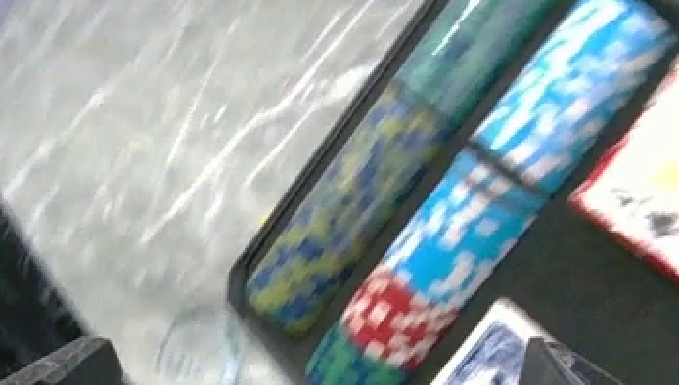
**Question:** The surface at 214,90 is it farther from camera than the surface at 595,335?
**Answer:** yes

**Question:** I need to know which of the surface at 678,4 and the surface at 265,118 is farther from the camera.
**Answer:** surface at 265,118

**Question:** Distance of the surface at 429,171 from the lens in millimetres?
**Answer:** 336

**Question:** is the camera less than 530 mm away from the surface at 460,83
**Answer:** yes

